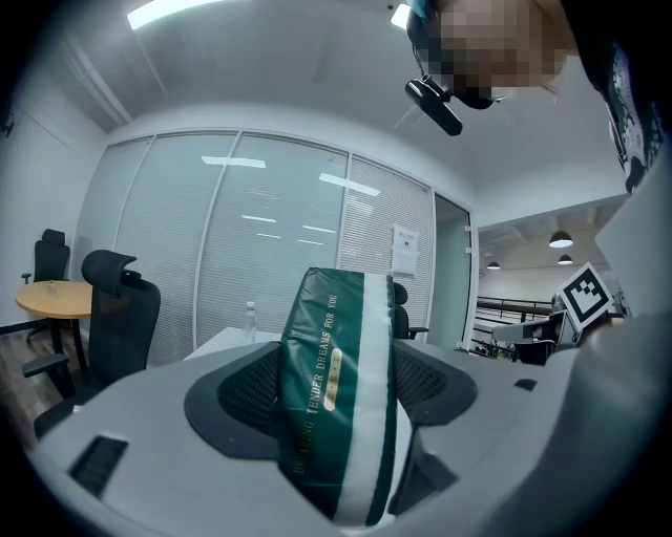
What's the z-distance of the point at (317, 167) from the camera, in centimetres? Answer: 129.7
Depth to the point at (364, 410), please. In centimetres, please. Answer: 6.1
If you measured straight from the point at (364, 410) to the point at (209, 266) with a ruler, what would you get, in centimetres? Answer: 136.5
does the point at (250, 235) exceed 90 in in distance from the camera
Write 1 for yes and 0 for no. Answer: 0
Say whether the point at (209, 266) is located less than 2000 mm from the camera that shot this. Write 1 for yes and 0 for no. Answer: 1
